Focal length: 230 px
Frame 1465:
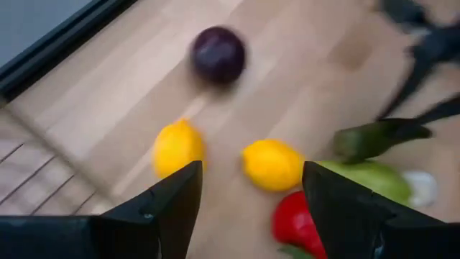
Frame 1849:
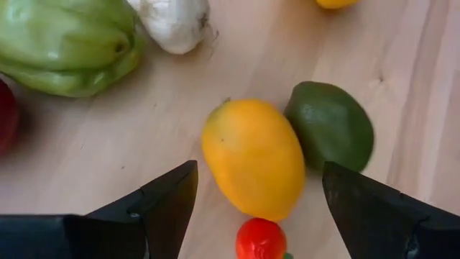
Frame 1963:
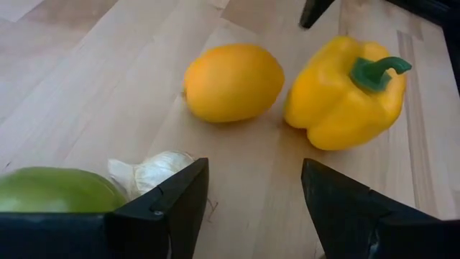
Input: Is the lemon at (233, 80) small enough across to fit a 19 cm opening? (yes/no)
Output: Yes
